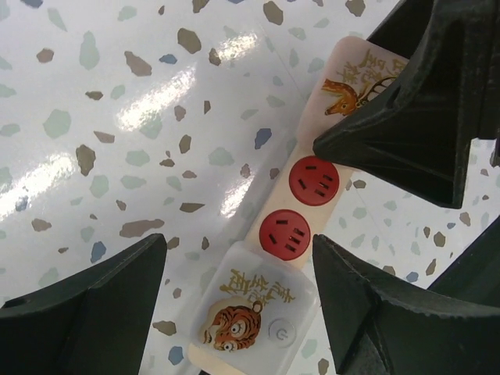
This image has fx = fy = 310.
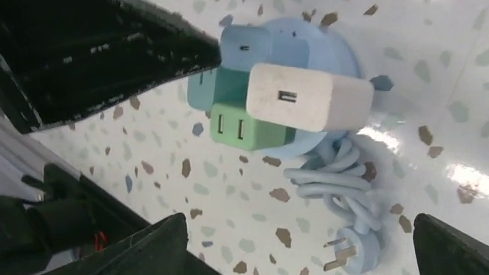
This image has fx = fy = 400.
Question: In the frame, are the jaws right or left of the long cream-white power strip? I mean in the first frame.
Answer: left

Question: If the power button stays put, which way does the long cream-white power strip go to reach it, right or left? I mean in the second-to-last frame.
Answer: left

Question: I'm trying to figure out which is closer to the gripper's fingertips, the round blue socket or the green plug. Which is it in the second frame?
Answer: the green plug

